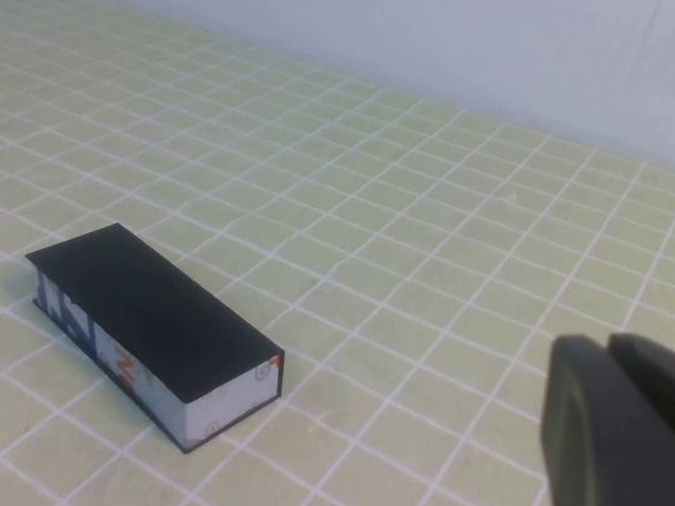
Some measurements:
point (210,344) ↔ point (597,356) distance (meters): 0.329
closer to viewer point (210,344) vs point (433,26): point (210,344)
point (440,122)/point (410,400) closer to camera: point (410,400)
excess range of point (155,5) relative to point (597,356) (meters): 0.905
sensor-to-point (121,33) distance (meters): 0.932
